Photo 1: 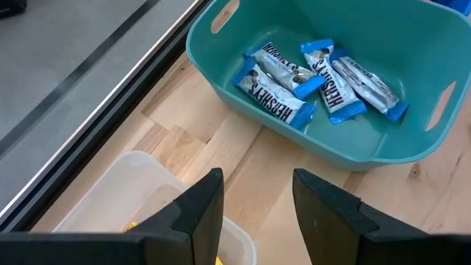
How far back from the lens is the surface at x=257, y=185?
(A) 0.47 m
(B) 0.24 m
B
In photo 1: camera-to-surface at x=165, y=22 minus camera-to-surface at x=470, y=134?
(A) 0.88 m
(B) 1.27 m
B
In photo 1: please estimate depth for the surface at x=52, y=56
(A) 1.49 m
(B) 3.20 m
A
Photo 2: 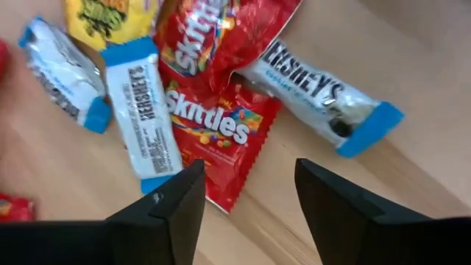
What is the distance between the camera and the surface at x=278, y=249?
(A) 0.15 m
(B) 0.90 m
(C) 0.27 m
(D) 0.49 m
A
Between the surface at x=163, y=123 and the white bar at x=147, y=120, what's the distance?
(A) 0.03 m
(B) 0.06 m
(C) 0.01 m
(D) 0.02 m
C
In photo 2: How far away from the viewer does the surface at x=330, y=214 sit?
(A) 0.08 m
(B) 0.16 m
A
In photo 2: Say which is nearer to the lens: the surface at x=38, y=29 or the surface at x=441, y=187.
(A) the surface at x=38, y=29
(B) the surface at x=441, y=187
B
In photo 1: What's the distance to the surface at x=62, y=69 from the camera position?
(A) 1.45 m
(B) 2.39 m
A
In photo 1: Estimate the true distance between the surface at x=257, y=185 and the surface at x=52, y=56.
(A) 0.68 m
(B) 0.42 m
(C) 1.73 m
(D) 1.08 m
C
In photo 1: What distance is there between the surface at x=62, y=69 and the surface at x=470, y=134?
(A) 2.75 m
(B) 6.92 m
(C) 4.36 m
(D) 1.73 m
D
